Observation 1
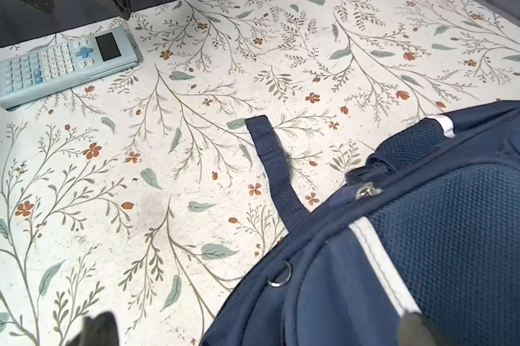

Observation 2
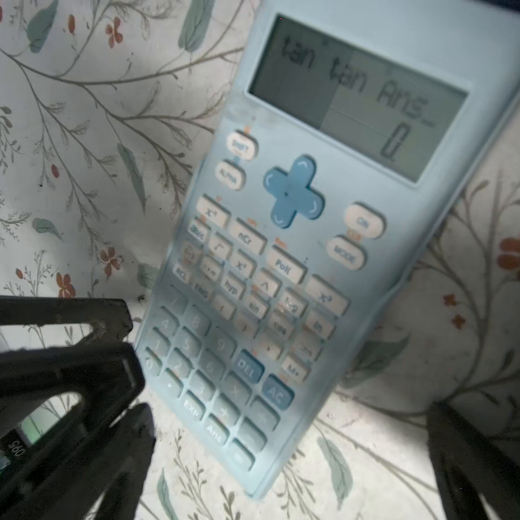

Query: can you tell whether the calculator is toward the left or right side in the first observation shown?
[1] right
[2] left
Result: 2
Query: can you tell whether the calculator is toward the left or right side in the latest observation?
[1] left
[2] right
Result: 2
